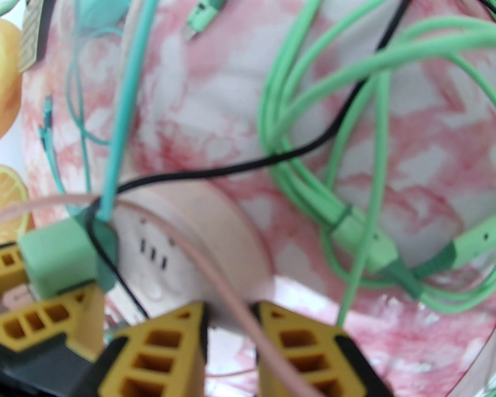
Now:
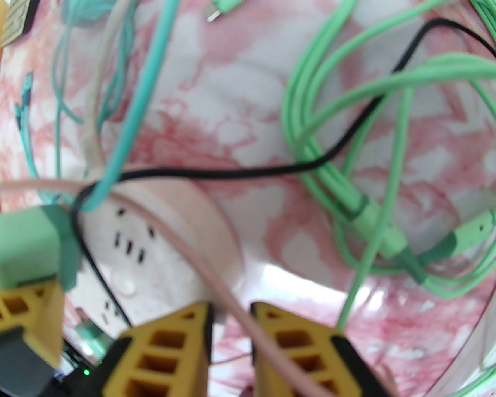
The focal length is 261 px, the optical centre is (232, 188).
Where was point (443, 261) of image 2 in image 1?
[446, 272]
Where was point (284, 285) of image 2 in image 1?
[280, 295]
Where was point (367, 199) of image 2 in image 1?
[350, 208]
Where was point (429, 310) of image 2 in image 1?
[434, 324]
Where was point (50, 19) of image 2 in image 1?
[60, 47]
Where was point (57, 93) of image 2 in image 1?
[73, 116]
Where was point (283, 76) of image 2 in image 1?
[259, 88]
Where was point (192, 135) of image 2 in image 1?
[185, 152]
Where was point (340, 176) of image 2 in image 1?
[318, 184]
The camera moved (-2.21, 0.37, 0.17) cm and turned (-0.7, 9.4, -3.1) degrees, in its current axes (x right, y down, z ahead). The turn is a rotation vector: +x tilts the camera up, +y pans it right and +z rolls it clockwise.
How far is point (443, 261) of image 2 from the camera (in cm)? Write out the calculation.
Match in image 1: (446, 272)
Lens distortion: too large to triangulate
Estimated depth: about 7.5 cm
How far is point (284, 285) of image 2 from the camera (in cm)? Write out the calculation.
Match in image 1: (280, 295)
Lens distortion: too large to triangulate
Estimated depth: about 10.9 cm
